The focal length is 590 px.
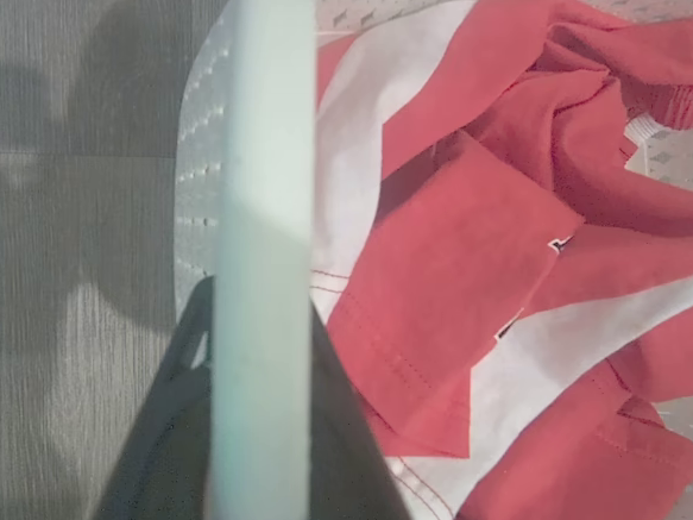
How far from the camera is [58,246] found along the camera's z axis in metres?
0.385

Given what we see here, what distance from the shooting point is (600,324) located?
0.629 ft

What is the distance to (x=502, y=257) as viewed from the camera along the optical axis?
185 mm

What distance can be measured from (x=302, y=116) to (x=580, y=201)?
156mm

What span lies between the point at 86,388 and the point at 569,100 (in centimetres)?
36.1

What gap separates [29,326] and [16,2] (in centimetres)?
22.1

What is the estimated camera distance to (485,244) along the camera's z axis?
7.35 inches

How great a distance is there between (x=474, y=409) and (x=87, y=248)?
0.299m

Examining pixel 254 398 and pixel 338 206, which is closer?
pixel 254 398

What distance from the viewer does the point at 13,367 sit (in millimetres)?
380

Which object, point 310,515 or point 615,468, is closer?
point 310,515

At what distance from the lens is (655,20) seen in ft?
0.782

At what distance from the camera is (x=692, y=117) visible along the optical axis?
259 millimetres

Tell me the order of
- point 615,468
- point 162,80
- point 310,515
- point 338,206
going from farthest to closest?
point 162,80, point 615,468, point 338,206, point 310,515

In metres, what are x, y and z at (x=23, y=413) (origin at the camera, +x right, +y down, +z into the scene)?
(-0.225, 0.108, 0.389)

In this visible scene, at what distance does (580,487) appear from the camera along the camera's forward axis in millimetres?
234

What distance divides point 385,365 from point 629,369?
9.5cm

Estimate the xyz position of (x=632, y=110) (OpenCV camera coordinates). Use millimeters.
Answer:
(122, -65, 263)

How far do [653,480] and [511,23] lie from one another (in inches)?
7.08

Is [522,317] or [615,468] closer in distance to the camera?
[522,317]

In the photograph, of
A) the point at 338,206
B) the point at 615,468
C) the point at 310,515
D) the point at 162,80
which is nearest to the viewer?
the point at 310,515

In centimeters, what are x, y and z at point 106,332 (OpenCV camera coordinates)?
(-17.3, 5.3, 40.8)

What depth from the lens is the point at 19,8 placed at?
1.167 feet
